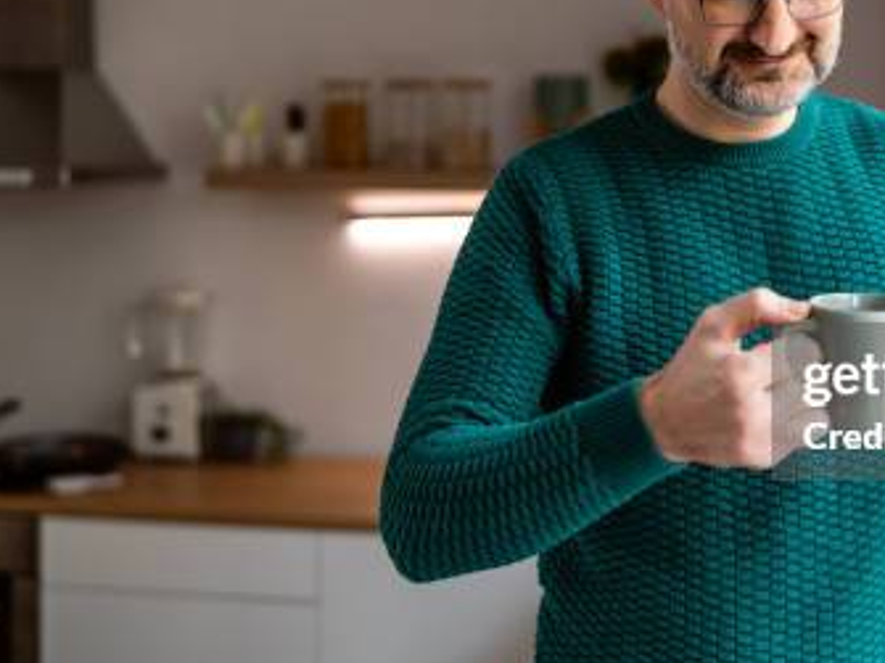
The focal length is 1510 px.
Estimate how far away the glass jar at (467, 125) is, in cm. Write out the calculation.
Endpoints: (464, 78), (464, 173)
Actual size ~ 22.4 cm
Size in pixels = 173 - 78 = 95 px
Distance from the camera = focal length * actual size / size in pixels = 1510 * 22.4 / 95 = 356.0 cm
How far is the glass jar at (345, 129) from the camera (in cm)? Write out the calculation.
Endpoints: (345, 79), (345, 170)
Actual size ~ 21.1 cm
Size in pixels = 170 - 79 = 91 px
Distance from the camera = focal length * actual size / size in pixels = 1510 * 21.1 / 91 = 350.1 cm
